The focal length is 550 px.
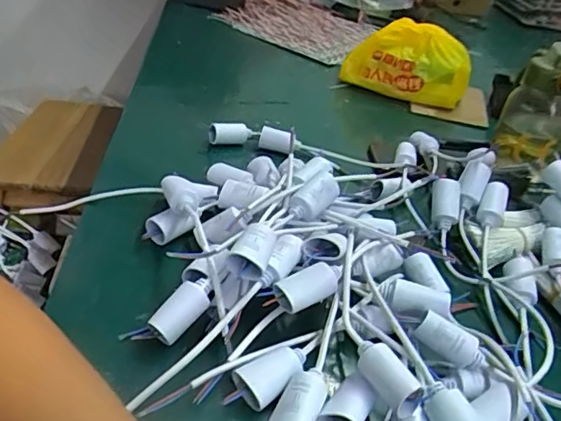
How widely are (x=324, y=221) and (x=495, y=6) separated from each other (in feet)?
3.080

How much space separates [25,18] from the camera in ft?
4.896

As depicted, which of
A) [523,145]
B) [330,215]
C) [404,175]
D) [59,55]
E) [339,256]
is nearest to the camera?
[339,256]

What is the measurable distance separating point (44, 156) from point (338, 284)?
91.2 cm

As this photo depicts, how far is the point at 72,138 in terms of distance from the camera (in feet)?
3.606

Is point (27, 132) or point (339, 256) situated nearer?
point (339, 256)

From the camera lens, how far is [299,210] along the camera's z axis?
1.540ft

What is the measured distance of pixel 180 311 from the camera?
39.9 cm

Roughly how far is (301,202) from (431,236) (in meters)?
0.153

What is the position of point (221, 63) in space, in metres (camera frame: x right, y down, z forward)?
(-0.132, -0.329, 1.223)

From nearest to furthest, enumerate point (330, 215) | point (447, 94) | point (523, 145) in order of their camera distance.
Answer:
point (330, 215) < point (523, 145) < point (447, 94)

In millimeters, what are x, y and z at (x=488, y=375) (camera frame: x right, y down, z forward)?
(151, 120, 395)

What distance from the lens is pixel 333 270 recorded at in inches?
16.69

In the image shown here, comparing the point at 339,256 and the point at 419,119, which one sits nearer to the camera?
the point at 339,256

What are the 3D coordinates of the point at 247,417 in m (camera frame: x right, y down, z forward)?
(-0.022, 0.140, 0.370)

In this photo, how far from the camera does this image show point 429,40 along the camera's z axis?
83.8 cm

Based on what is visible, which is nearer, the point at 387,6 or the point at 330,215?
the point at 330,215

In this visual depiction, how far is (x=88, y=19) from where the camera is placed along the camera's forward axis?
1423 mm

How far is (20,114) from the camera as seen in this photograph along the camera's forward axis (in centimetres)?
152.1

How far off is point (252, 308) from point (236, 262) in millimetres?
39

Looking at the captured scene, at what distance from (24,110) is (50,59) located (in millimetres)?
160

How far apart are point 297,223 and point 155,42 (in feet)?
3.358

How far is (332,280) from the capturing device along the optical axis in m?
0.422
